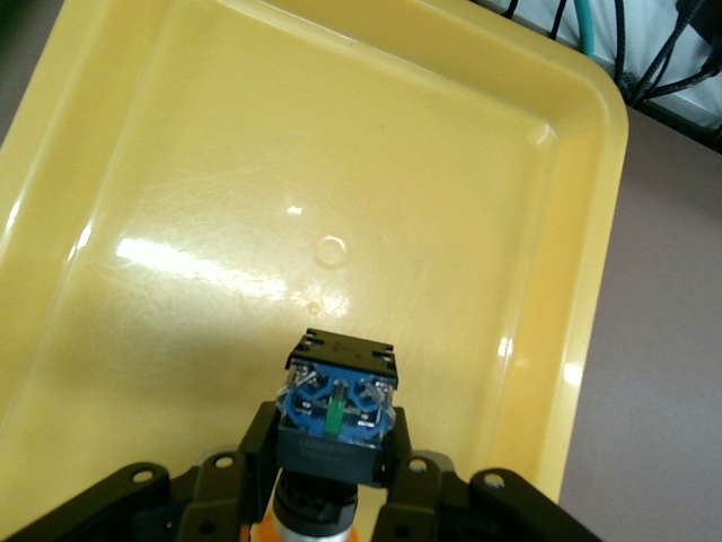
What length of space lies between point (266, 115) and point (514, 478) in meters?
0.19

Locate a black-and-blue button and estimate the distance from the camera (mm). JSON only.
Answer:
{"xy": [335, 410], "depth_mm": 135}

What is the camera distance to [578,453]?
0.803 feet

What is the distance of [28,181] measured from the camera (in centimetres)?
16.3

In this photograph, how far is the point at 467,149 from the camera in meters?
0.24

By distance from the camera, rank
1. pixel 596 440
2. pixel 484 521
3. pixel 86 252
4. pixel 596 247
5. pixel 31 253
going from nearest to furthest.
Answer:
pixel 484 521, pixel 31 253, pixel 86 252, pixel 596 247, pixel 596 440

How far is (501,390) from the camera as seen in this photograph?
23.4cm

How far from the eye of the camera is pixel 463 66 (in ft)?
0.77

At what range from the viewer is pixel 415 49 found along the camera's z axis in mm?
230

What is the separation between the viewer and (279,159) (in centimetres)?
21.5

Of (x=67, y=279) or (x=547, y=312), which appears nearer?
(x=67, y=279)

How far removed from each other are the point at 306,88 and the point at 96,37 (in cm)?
9.2

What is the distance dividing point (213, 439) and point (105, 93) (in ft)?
0.52

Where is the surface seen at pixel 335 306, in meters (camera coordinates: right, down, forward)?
(-0.014, 0.017, 0.215)

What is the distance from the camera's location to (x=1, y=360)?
0.547ft

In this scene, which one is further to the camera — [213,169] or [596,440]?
[596,440]

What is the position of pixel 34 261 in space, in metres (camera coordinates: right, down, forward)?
(-0.130, -0.004, 0.171)

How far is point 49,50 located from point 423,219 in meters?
0.18
